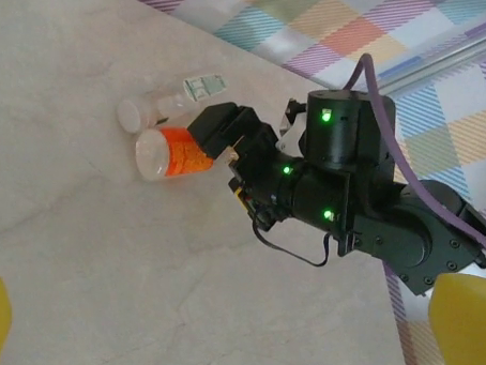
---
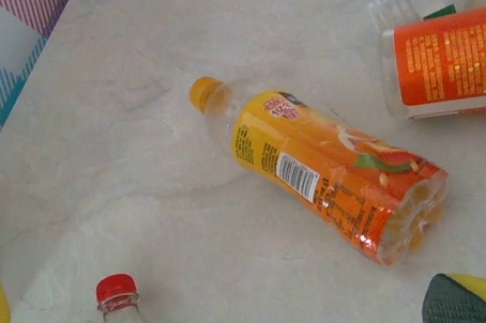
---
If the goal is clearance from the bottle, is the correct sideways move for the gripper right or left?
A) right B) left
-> B)
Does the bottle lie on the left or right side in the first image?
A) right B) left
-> B)
